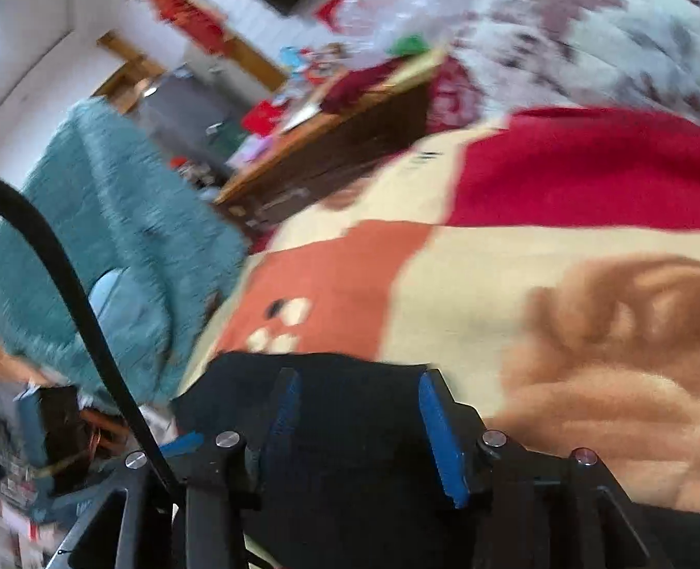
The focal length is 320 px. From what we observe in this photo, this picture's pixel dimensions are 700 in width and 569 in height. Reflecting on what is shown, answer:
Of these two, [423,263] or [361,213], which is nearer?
[423,263]

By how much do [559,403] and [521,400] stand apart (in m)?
0.020

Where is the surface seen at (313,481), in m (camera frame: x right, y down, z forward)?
(-0.022, 0.115, 0.161)

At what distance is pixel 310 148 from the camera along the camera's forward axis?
0.867 m

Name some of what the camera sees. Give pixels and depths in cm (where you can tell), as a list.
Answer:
- black pants [347, 473]: 15.2 cm
- black cable [58, 272]

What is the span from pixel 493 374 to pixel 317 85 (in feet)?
5.768

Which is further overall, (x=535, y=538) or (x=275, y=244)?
(x=275, y=244)

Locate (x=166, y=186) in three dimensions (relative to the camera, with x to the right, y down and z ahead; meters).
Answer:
(-0.286, -0.155, 0.420)

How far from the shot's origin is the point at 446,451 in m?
0.079

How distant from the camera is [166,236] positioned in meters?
0.417

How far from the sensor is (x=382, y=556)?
4.40 inches

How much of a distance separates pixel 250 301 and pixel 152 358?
19.4 centimetres

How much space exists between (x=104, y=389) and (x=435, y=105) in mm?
644

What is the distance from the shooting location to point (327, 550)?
5.06 inches

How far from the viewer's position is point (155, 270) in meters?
0.431

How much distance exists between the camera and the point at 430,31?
480 millimetres

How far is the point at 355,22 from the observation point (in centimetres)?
57.1

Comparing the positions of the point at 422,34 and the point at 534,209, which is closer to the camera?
the point at 534,209
